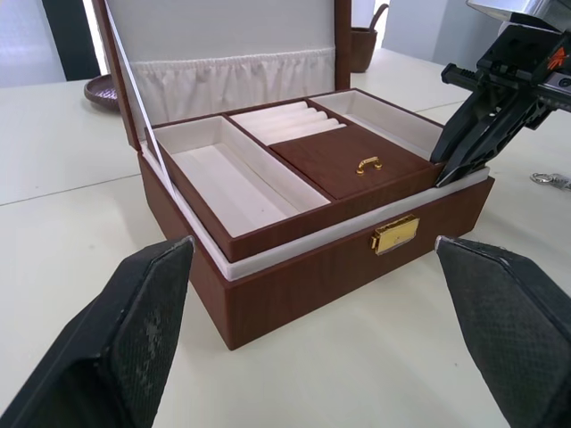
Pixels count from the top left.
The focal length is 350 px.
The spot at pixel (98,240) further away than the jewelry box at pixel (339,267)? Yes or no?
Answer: Yes
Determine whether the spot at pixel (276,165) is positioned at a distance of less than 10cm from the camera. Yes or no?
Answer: No
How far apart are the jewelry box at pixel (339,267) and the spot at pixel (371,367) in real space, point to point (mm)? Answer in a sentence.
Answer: The spot at pixel (371,367) lies at a distance from the jewelry box at pixel (339,267) of about 57mm.
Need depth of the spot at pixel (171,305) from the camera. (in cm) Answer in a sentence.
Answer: In camera coordinates, the spot at pixel (171,305) has a depth of 8.3cm.
